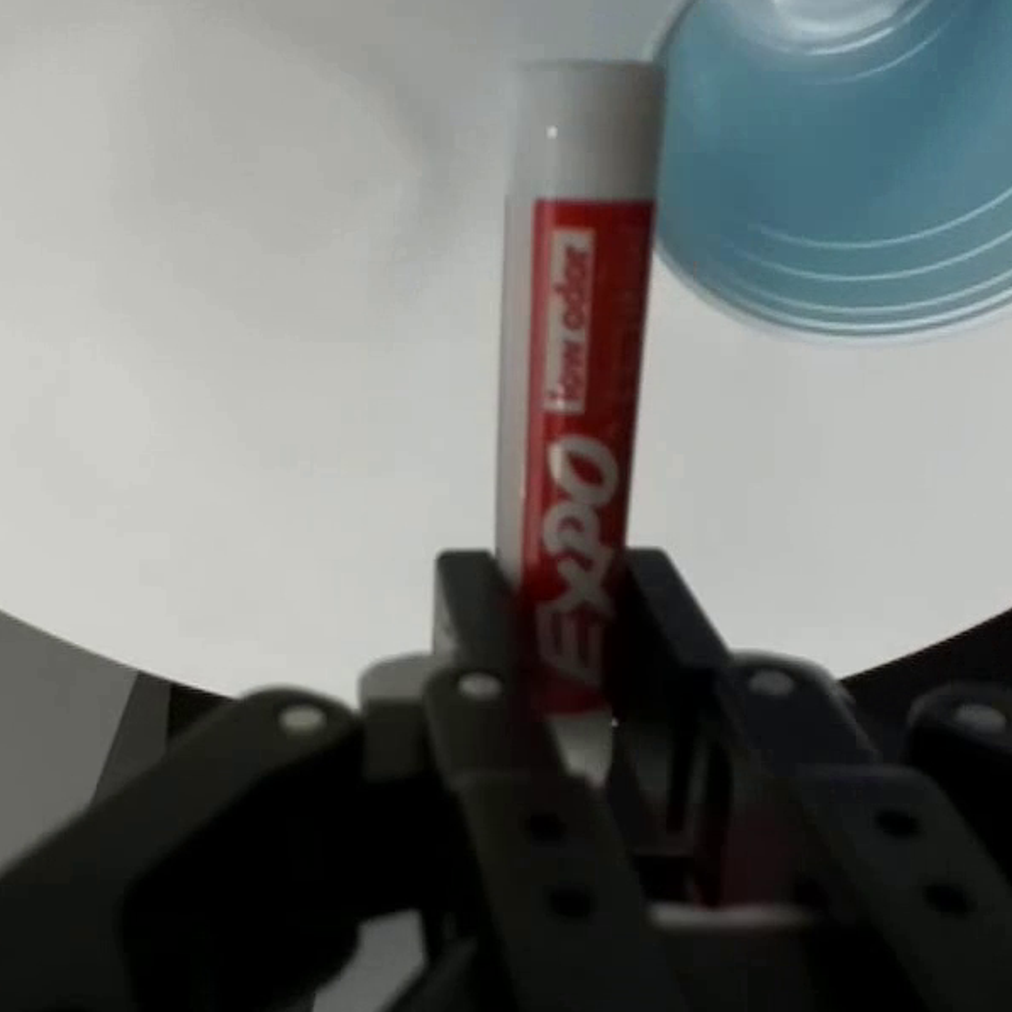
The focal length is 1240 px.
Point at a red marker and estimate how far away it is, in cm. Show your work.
Location: (589, 104)
Edges: (502, 383), (637, 393)
Apparent span = √((637 − 502)² + (393 − 383)²) = 135 px
Actual span ≈ 1.6 cm
Distance from the camera = focal length × actual span / apparent span = 1240 × 1.6 / 135 = 14.7 cm
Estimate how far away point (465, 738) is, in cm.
11.8
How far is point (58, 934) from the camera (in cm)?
9.2
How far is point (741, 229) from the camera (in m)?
0.274
